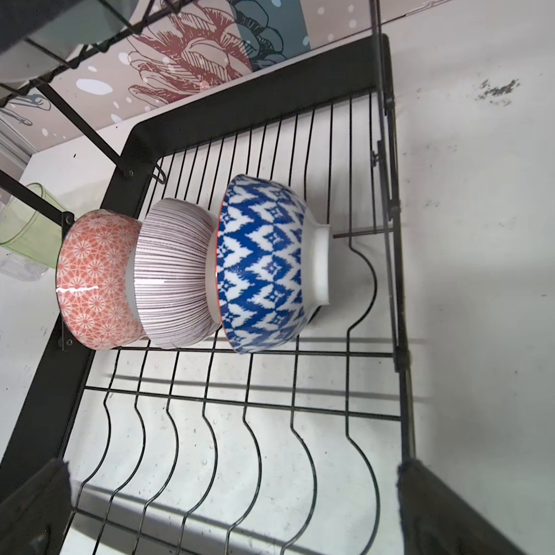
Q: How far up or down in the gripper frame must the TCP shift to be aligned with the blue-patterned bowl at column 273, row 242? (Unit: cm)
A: up: 2.7 cm
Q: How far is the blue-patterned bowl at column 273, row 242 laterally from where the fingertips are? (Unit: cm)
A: right: 2.3 cm
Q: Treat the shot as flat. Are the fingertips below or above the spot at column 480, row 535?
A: above
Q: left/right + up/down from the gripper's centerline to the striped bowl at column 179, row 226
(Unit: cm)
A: left: 3.5 cm, up: 2.3 cm
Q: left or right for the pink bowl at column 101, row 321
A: left
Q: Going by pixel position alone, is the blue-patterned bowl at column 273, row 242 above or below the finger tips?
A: above
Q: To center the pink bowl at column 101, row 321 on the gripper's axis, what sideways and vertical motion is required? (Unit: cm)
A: left: 9.9 cm, down: 4.7 cm
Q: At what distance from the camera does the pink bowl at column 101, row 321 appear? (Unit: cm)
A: approximately 25.1 cm
